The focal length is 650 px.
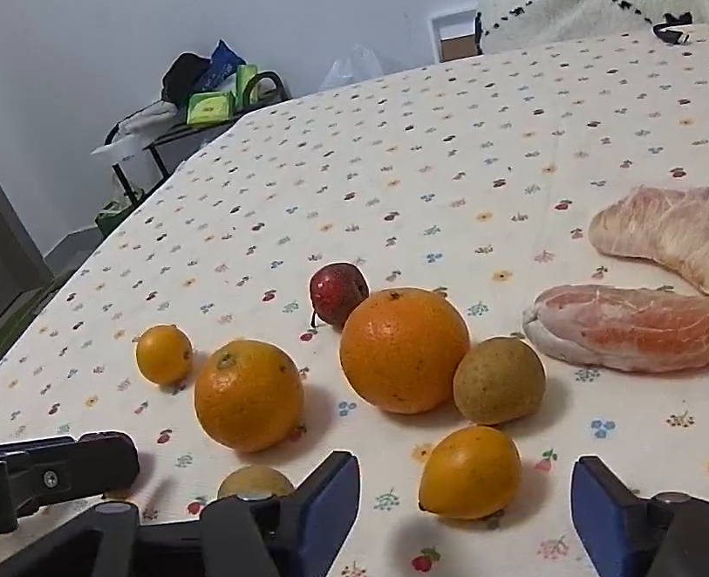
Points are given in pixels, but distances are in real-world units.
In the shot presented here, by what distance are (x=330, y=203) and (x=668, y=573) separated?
12.61 inches

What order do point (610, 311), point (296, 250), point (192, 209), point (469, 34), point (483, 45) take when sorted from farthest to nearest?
point (469, 34)
point (483, 45)
point (192, 209)
point (296, 250)
point (610, 311)

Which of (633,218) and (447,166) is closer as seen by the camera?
(633,218)

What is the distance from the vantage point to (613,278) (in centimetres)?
22.9

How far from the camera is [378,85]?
54.3cm

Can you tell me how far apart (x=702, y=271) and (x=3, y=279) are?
2957 mm

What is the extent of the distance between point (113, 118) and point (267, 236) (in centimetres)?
220.9

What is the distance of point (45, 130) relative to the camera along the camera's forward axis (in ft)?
8.044

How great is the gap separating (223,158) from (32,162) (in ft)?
8.226

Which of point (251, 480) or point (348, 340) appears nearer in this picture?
point (251, 480)

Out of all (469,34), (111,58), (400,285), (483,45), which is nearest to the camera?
(400,285)

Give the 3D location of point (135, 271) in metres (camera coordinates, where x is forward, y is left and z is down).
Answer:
(0.402, 0.141, -0.011)

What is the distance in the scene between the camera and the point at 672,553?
0.071 metres

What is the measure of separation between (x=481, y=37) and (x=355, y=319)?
2.572 ft

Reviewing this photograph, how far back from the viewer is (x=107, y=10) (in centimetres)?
201.4

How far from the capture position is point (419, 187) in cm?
34.9

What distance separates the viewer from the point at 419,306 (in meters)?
0.203

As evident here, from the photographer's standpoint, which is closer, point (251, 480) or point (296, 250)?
point (251, 480)

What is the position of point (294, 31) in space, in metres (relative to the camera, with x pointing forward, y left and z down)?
(1.869, 0.202, -0.773)

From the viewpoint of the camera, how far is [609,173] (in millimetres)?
291

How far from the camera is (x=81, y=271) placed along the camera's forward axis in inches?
17.52

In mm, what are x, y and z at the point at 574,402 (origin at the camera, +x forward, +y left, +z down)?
(189, -67, 35)

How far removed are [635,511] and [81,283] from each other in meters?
0.412
